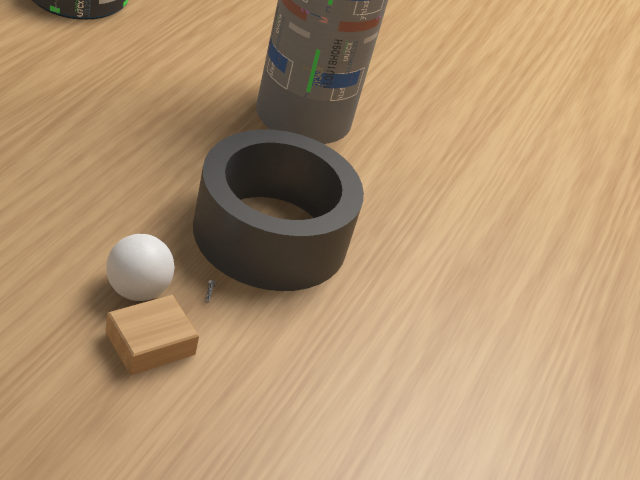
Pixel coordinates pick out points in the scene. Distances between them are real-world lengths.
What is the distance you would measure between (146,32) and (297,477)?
0.43 meters

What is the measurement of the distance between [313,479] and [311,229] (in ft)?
0.50

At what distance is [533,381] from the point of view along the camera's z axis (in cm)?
62.7

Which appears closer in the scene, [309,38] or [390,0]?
[309,38]

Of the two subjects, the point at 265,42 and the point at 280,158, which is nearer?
the point at 280,158

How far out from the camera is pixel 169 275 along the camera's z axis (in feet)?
1.94

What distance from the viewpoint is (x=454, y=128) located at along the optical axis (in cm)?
81.5

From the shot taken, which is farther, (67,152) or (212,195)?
(67,152)

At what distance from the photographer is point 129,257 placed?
580 millimetres

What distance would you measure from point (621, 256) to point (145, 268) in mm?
358

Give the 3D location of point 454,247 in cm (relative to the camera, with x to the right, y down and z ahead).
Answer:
(9.4, 0.5, 70.6)

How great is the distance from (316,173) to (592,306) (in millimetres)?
210

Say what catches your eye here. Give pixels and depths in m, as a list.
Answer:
- block (151, 334): 0.565 m
- ball (140, 267): 0.579 m

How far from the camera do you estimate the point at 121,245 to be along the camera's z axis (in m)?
0.59

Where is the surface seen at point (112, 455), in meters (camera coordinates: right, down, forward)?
(-0.107, 0.112, 0.524)

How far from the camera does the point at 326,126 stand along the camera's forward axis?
0.75 meters

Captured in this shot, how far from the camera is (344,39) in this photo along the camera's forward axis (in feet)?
2.29

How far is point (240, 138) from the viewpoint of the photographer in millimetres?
665
